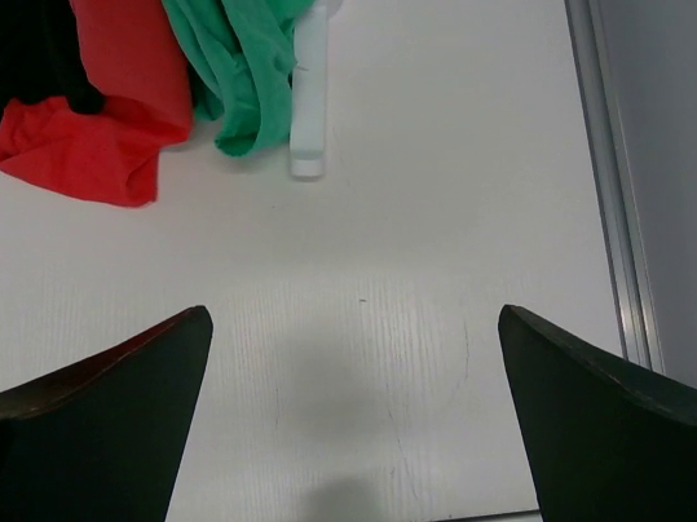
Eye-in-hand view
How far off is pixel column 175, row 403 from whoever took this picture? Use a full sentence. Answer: The z-distance from the camera to pixel column 175, row 403 is 12.4 cm.
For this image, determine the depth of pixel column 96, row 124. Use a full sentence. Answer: Pixel column 96, row 124 sits 41.3 cm from the camera.
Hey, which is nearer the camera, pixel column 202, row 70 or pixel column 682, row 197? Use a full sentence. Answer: Of pixel column 202, row 70 and pixel column 682, row 197, the shallower in depth is pixel column 202, row 70.
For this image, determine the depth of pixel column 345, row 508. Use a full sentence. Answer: The camera sees pixel column 345, row 508 at a depth of 40.4 cm.
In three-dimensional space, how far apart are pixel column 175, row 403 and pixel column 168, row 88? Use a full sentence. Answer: The distance of pixel column 175, row 403 from pixel column 168, row 88 is about 27.8 cm.
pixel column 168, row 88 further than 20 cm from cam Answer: Yes.
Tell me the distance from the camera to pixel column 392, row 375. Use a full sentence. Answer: The picture puts pixel column 392, row 375 at a depth of 42.3 cm.
